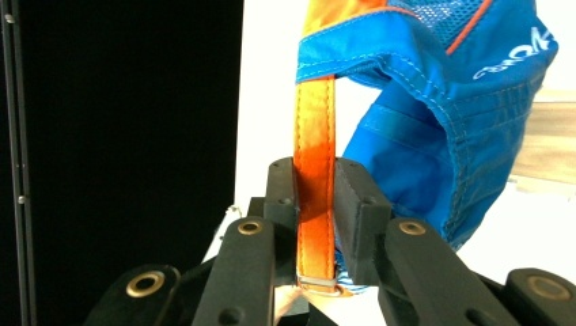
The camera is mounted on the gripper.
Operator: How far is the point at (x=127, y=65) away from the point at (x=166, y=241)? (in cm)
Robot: 70.6 centimeters
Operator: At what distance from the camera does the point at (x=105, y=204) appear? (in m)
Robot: 1.079 meters
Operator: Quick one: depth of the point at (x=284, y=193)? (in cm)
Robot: 8.2 centimeters
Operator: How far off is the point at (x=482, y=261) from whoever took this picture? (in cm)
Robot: 26.5 centimeters
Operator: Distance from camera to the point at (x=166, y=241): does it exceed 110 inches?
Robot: no
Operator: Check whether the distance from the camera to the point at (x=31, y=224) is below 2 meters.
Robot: yes
